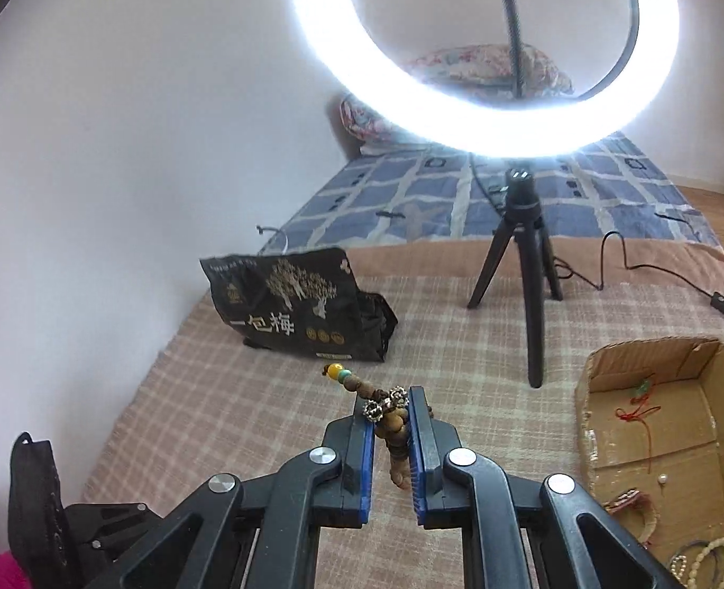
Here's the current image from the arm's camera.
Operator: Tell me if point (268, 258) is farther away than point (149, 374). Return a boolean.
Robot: false
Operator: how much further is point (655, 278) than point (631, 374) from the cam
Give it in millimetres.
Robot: 87
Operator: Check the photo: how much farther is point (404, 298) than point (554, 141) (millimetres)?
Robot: 257
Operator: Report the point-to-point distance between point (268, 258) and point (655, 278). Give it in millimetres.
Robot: 492
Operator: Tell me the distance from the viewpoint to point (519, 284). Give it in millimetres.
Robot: 388
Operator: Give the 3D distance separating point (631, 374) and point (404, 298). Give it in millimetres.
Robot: 299
